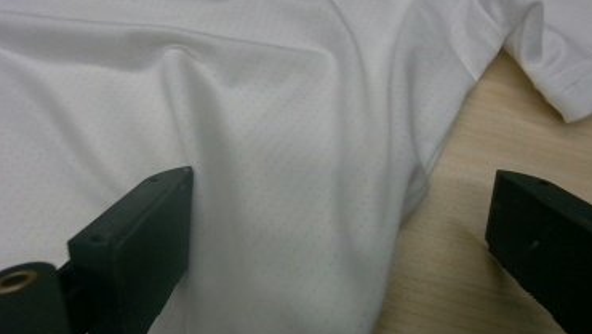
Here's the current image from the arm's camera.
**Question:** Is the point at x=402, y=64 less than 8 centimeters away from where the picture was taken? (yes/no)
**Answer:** no

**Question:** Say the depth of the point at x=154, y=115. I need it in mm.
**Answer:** 124 millimeters

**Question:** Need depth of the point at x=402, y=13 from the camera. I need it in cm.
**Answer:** 14.8 centimeters

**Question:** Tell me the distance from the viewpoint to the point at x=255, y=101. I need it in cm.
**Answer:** 12.6 centimeters

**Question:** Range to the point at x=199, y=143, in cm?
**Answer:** 11.6 centimeters

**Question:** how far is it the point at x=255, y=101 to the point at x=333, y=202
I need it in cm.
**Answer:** 4.7 centimeters

